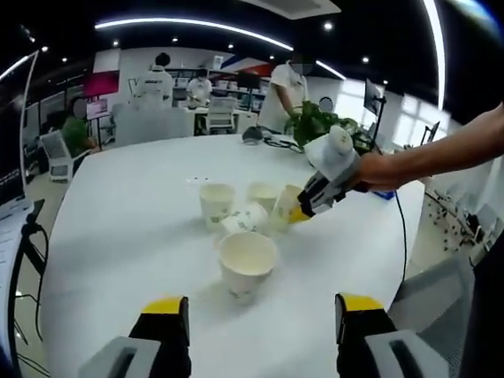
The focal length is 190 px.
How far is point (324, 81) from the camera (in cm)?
476.8
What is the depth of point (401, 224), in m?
0.564
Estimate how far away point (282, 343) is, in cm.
22.2
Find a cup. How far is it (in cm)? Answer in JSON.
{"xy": [248, 254], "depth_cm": 23.2}
